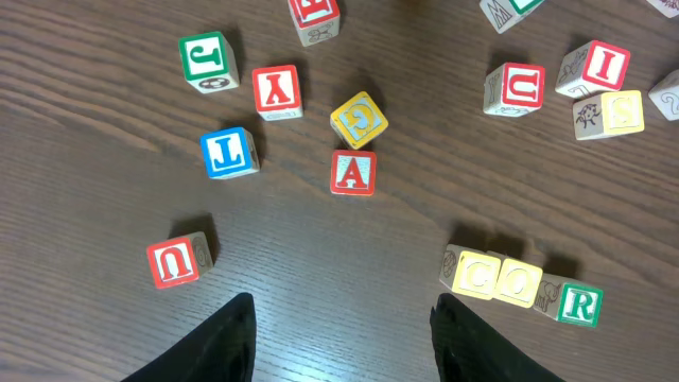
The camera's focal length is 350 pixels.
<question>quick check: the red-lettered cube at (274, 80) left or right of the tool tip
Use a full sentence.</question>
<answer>For alignment with the red-lettered cube at (274, 80), the direction of travel is left.</answer>
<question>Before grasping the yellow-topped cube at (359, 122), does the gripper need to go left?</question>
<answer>Nope.</answer>
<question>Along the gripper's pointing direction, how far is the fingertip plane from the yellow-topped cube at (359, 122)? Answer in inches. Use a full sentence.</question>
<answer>The forward offset of the yellow-topped cube at (359, 122) from the gripper's fingertips along the gripper's pointing direction is 6in.</answer>
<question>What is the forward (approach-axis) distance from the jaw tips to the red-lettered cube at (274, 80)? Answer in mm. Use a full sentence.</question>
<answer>The axial distance from the jaws to the red-lettered cube at (274, 80) is 173mm.</answer>
